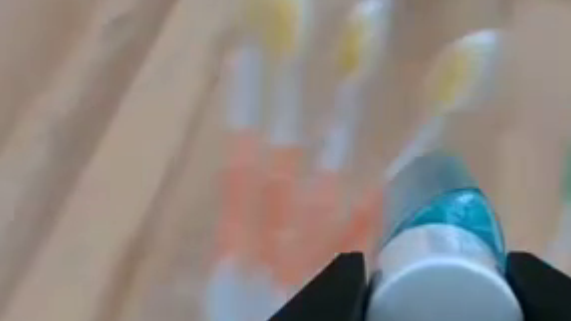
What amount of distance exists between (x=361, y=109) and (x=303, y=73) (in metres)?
0.046

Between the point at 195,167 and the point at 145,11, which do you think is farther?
the point at 145,11

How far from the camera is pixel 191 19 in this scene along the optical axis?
44.6 cm

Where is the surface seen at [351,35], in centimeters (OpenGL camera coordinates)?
(4.8, 8.8, -45.7)

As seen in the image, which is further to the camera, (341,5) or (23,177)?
(341,5)

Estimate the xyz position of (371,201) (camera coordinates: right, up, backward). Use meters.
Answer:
(0.050, -0.024, -0.367)

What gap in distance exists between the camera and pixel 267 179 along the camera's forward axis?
36.8cm

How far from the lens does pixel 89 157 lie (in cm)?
36.4

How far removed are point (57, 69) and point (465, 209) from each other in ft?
1.124

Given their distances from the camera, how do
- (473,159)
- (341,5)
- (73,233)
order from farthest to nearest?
(341,5) > (473,159) > (73,233)

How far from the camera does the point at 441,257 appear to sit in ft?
0.279

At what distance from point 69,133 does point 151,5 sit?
12.1 cm

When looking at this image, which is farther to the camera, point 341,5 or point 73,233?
point 341,5

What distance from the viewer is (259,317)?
31.4 cm

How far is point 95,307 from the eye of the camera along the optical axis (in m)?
0.310

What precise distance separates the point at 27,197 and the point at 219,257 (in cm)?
10.2

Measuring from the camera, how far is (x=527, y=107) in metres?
0.434

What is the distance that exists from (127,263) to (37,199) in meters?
0.059

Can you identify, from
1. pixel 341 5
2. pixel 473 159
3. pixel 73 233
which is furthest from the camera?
pixel 341 5

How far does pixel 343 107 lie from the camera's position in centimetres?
41.1

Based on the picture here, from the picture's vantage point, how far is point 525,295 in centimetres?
8.5

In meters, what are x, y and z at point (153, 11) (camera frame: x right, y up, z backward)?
(-0.086, 0.099, -0.445)
